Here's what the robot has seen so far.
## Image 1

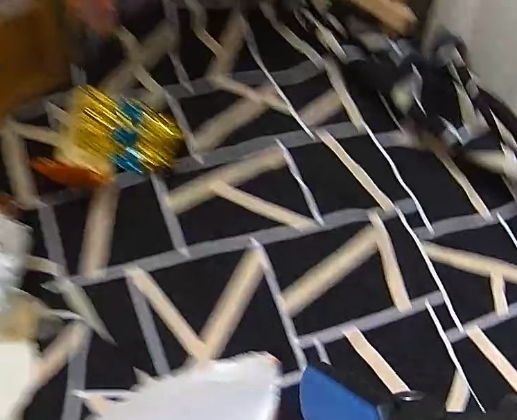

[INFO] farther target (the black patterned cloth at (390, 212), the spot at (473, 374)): The black patterned cloth at (390, 212).
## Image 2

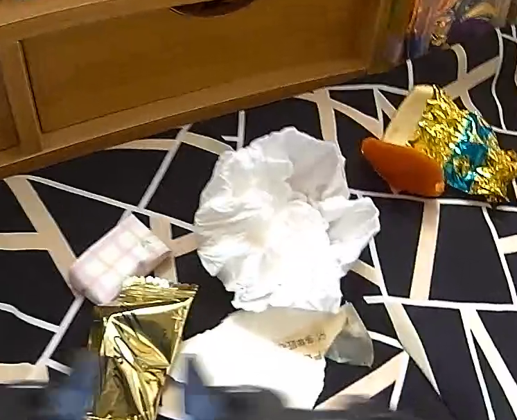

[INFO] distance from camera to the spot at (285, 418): 8.5 cm.
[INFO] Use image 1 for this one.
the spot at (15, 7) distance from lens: 30.7 cm.
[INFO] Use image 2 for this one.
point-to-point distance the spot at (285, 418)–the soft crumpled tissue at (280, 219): 13.1 cm.
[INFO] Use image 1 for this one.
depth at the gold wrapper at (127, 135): 32.2 cm.
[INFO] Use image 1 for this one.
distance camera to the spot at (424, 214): 33.5 cm.
